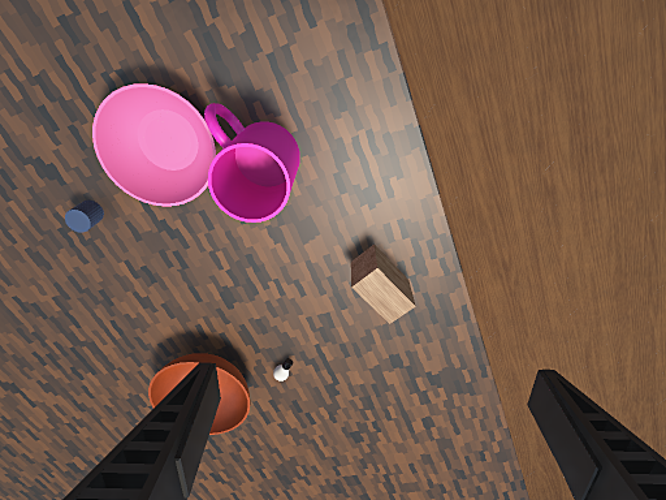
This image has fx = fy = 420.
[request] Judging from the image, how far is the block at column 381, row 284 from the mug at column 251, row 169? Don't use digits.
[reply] one hundred ninety-three millimetres
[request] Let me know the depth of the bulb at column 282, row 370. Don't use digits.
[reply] five hundred eighty millimetres
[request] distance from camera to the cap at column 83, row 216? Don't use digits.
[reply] four hundred sixty-four millimetres
